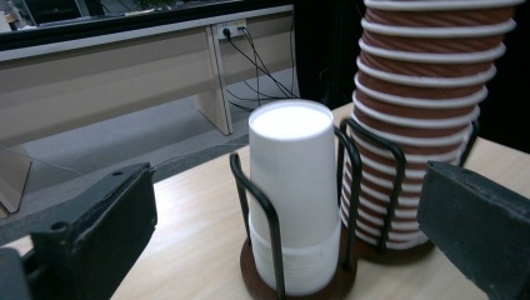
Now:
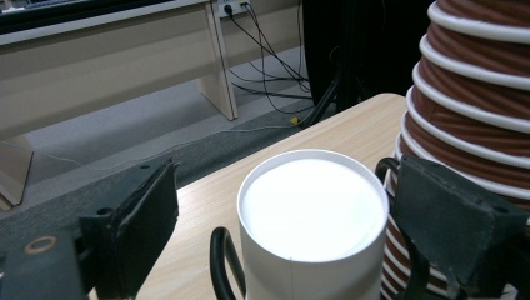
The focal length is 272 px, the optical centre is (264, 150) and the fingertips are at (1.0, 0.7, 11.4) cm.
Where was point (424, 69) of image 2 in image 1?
[361, 57]
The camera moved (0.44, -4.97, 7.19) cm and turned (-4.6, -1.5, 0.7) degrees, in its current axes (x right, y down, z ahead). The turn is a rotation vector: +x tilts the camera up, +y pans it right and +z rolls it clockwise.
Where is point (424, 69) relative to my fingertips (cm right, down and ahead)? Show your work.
Same point in image 1: (361, 57)
Lens distortion: small
Without the rotation = (361, 57) rotated by (4.6, 1.5, -0.7) degrees = (371, 29)
Parallax in x = 371 - 424 = -53 px
Pixels from centre = 371 - 264 = 107 px
Depth = (focal length · move right - pixels from centre · move ahead) / parallax = (272 · 0.44 - 107 · 7.19) / (-53) = (119.68 - 769.33) / (-53) = -649.65 / (-53) = 12.3 cm
Right of the camera = (x - centre x) · depth / focal length = (424 - 264) · 12.3 / 272 = 7.2 cm
Down from the camera = (y - centre y) · depth / focal length = (69 - 150) · 12.3 / 272 = -3.7 cm
Offset = (right, down, depth) - fingertips = (7.2, -3.7, 12.3) - (1.0, 0.7, 11.4) = (6.2, -4.4, 0.9) cm
Between the fingers? no
